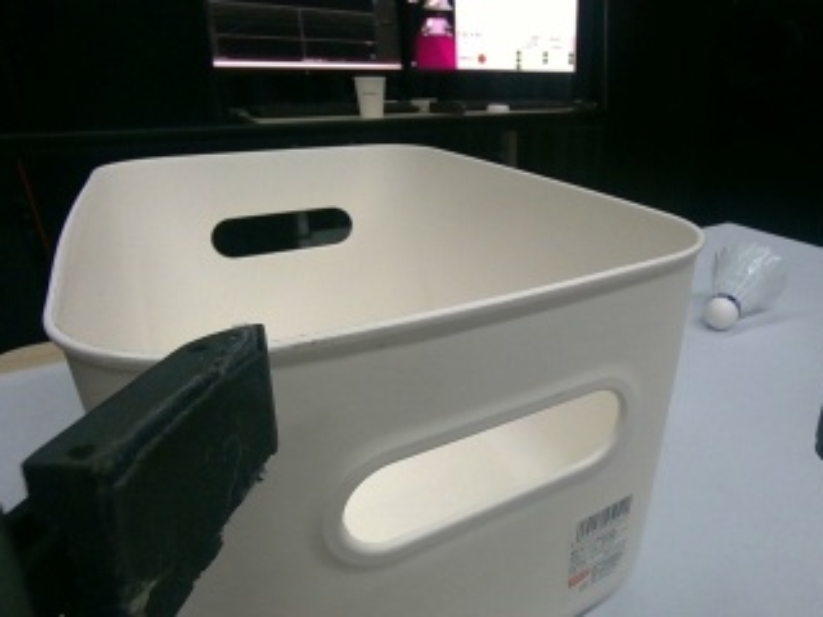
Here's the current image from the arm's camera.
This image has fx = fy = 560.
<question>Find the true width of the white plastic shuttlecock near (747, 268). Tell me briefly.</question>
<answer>5.5 cm, roughly.</answer>
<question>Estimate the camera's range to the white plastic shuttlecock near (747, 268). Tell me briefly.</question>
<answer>Approximately 47.0 cm.</answer>
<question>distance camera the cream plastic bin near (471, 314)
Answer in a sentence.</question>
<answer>Its depth is about 12.2 cm.</answer>
